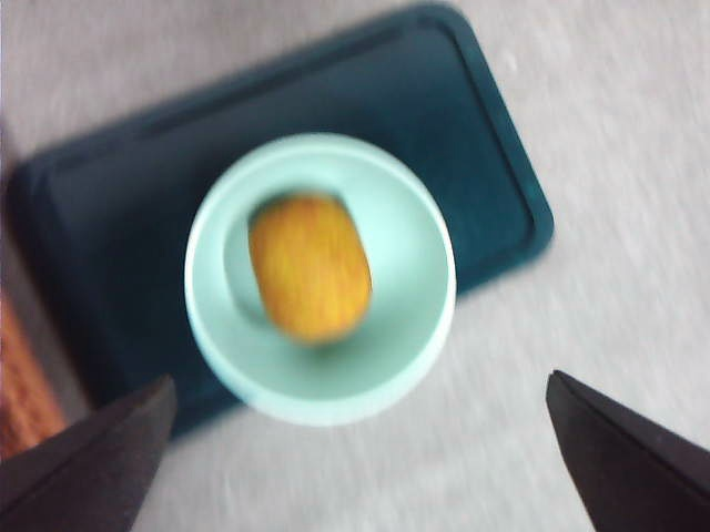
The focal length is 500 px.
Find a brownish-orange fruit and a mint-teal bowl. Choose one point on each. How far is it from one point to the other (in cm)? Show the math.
Brownish-orange fruit: pixel (308, 266), depth ≈ 23.9 cm
Mint-teal bowl: pixel (334, 392), depth ≈ 23.9 cm
Gap in the image plane ≈ 6.1 cm
Depth gap = 23.9 − 23.9 = 0.0 cm
Distance = √(gap in the image plane² + depth gap²) = √(6.1² + 0.0²) = 6.1 cm
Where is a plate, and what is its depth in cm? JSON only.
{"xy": [444, 133], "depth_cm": 29.8}
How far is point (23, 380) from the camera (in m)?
0.23
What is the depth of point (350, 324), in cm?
25.0
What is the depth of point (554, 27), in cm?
31.4
